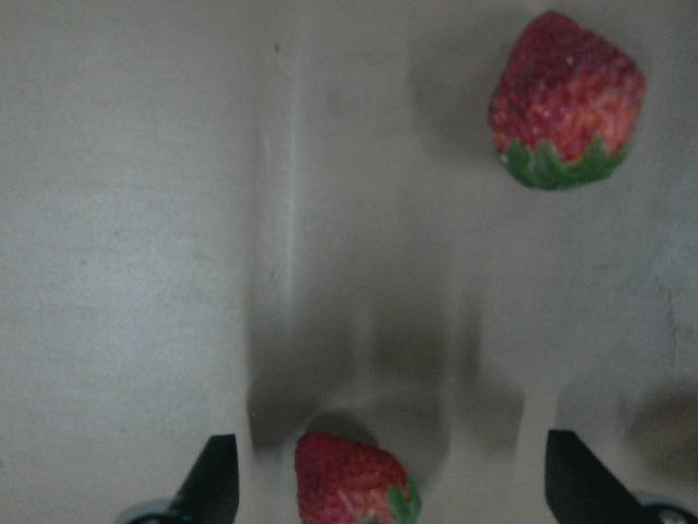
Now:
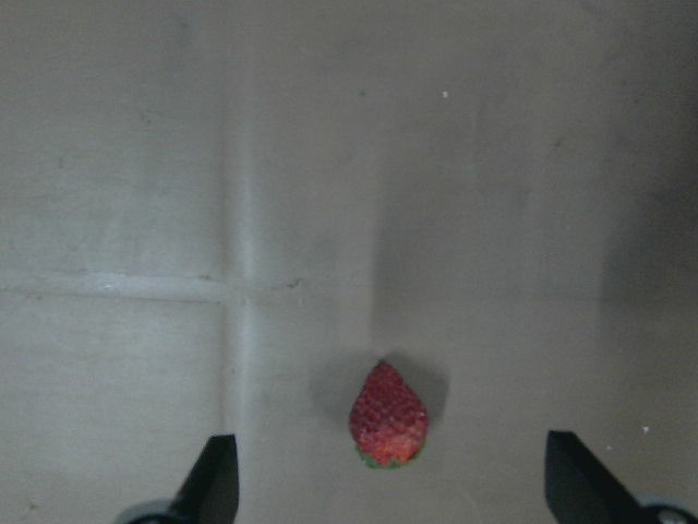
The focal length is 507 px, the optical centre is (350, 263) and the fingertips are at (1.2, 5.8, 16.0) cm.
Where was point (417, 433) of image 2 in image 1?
[636, 91]
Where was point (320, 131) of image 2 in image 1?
out of view
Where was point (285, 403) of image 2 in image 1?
[366, 107]
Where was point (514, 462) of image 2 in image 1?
out of view
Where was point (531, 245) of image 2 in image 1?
out of view
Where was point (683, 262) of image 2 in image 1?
out of view
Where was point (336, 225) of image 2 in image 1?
out of view
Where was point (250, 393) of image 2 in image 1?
[311, 86]
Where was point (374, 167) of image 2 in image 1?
out of view
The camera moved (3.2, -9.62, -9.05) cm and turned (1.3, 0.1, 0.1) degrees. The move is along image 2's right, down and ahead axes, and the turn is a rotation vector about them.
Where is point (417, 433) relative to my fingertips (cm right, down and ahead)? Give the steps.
Same point in image 1: (636, 91)
Lens distortion: small
Corrected for the turn = (636, 91) rotated by (-1.3, -0.1, -0.1) degrees = (632, 103)
Disparity in y = 103 - 433 = -330 px
Pixels from centre = 103 - 263 = -160 px
Depth = (focal length * move down - pixels from centre * move ahead) / disparity = (507 * (-9.62) - (-160) * (-9.05)) / (-330) = (-4877.34 - 1448) / (-330) = -6325.34 / (-330) = 19.2 cm
Right of the camera = (x - centre x) * depth / focal length = (417 - 350) * 19.2 / 507 = 2.5 cm
Down from the camera = (y - centre y) * depth / focal length = (433 - 263) * 19.2 / 507 = 6.4 cm
Offset = (right, down, depth) - fingertips = (2.5, 6.4, 19.2) - (1.2, 5.8, 16.0) = (1.3, 0.6, 3.2) cm
Between the fingers? no
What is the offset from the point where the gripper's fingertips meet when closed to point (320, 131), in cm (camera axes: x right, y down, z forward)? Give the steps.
Same point in image 1: out of view, so can't triangulate
Depth by eye: about 19.3 cm
Right of the camera = (x - centre x) * depth / focal length = (320 - 350) * 19.3 / 507 = -1.1 cm
Down from the camera = (y - centre y) * depth / focal length = (131 - 263) * 19.3 / 507 = -5.0 cm
Offset = (right, down, depth) - fingertips = (-1.1, -5.0, 19.3) - (1.2, 5.8, 16.0) = (-2.3, -10.8, 3.3) cm
Between the fingers? no
